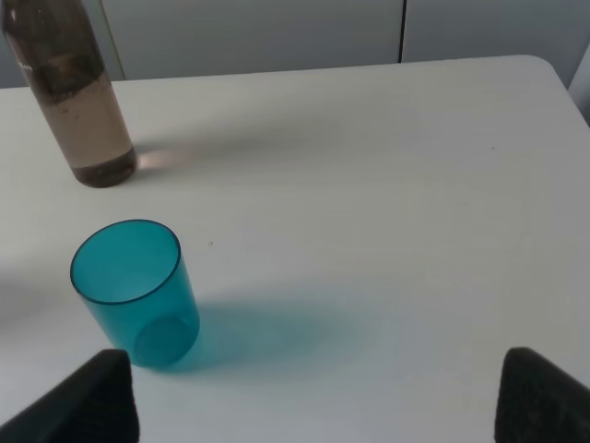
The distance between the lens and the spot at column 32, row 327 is 44.1 cm.
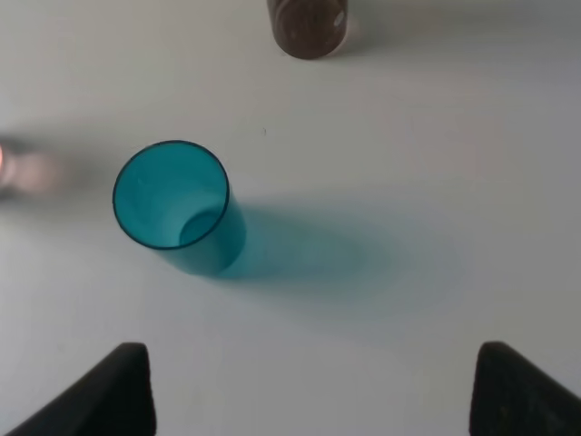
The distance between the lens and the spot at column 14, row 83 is 47.0 cm.
